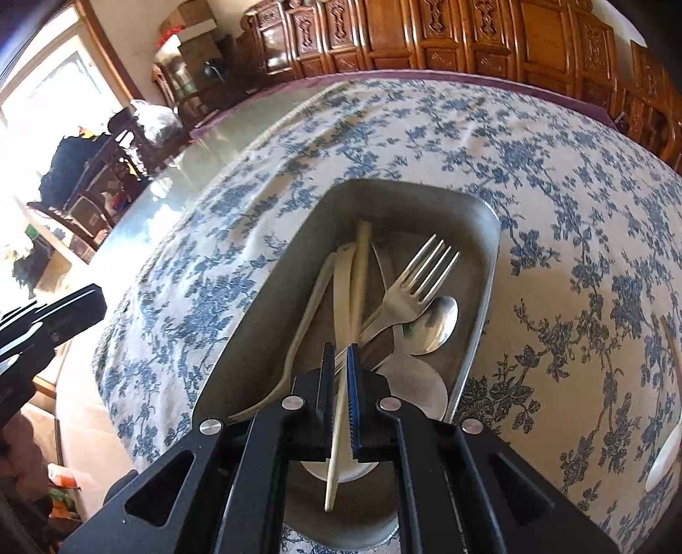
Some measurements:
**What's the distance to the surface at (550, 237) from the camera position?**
Somewhere near 0.172 meters.

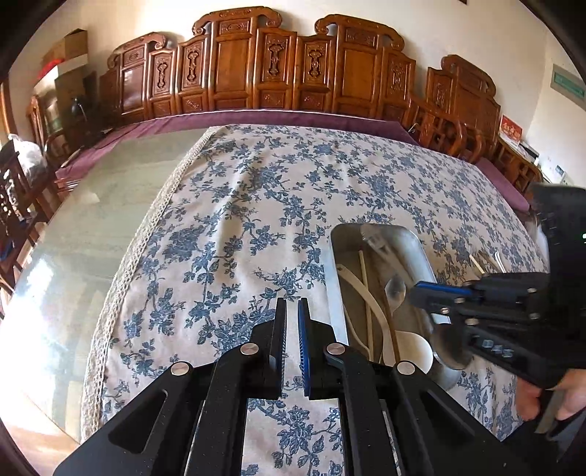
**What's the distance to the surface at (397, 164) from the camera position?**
Somewhere near 0.506 meters.

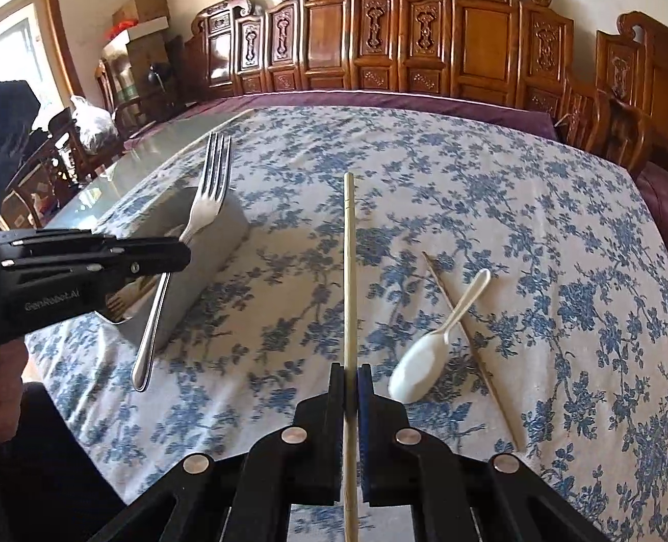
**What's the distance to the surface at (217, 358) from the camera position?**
Somewhere near 0.263 meters.

